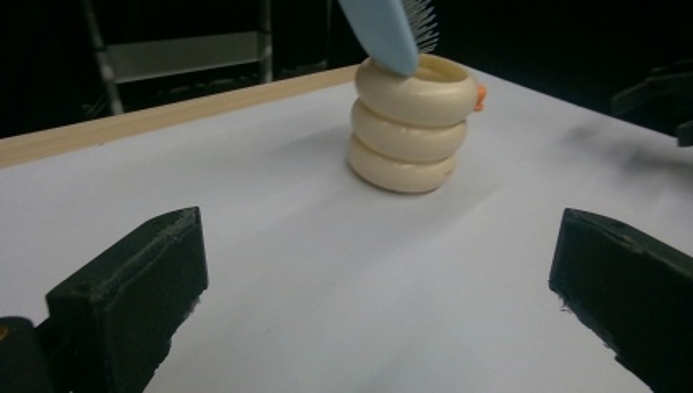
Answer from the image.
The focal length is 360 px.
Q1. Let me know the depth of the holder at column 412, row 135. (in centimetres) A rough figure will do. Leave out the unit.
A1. 28

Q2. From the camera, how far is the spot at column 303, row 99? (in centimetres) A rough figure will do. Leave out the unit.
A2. 45

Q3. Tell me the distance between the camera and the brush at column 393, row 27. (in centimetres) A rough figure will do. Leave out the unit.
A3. 22

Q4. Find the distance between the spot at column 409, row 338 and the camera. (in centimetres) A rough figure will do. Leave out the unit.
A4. 21

